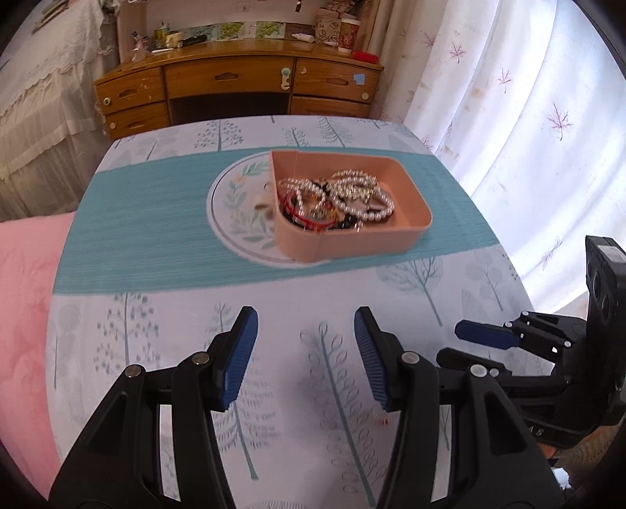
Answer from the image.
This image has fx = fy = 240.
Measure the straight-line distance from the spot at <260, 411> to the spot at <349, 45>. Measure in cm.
about 122.3 cm
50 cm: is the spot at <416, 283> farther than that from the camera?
no
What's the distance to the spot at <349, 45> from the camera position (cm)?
about 78.2 cm
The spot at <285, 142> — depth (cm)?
about 37.6 cm
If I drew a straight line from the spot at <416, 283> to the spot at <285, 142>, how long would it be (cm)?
about 29.6 cm
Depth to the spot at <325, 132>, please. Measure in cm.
about 41.4 cm
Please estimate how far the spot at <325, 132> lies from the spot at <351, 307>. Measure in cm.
about 33.1 cm
